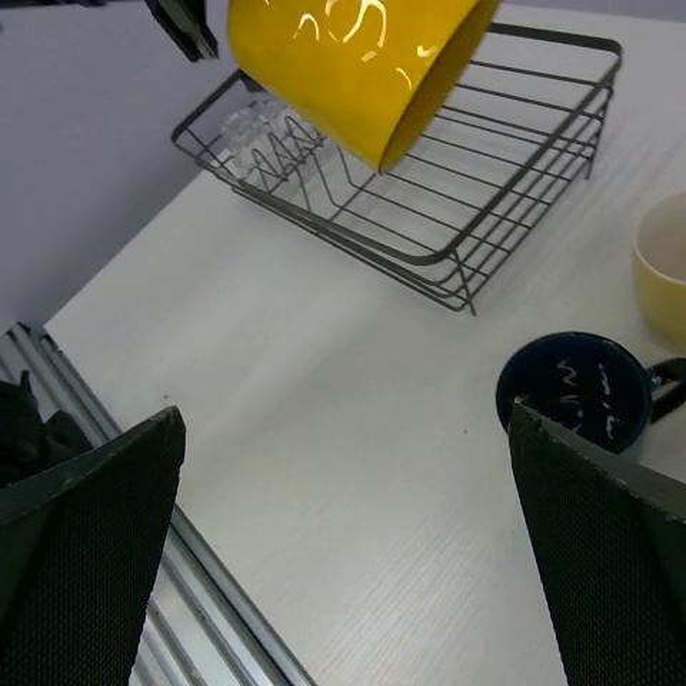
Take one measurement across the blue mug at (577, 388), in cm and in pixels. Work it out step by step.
True size ≈ 11.1 cm
Opposite edges: (504, 371), (673, 411)
Size in the image = √((673 - 504)² + (411 - 371)²) = 174 px
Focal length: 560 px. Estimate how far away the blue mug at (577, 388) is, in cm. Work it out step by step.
Depth = focal length · true size / size in the image = 560 · 11.1 / 174 = 35.7 cm
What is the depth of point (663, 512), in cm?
7.9
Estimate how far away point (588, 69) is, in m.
0.59
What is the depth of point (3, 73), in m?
0.63
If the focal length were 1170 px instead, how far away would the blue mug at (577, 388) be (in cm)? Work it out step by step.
Depth = focal length · true size / size in the image = 1170 · 11.1 / 174 = 74.6 cm
